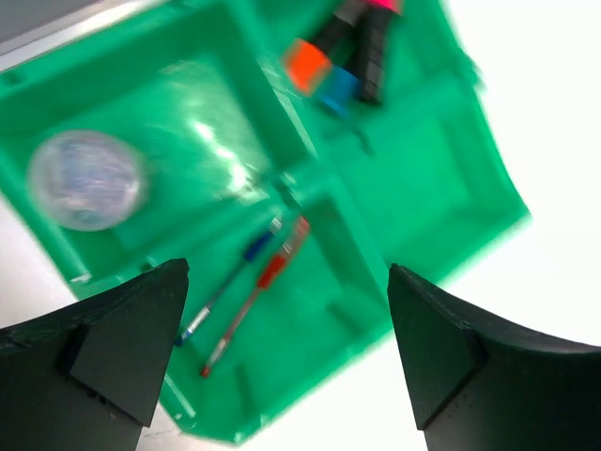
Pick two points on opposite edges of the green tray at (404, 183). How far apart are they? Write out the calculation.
True span ≈ 32.0 cm
Opposite edges: (73, 291), (448, 27)
Span in pixels = √((448 − 73)² + (291 − 27)²) = 459 px
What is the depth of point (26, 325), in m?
0.080
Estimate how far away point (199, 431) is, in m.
0.246
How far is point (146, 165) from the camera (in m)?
0.267
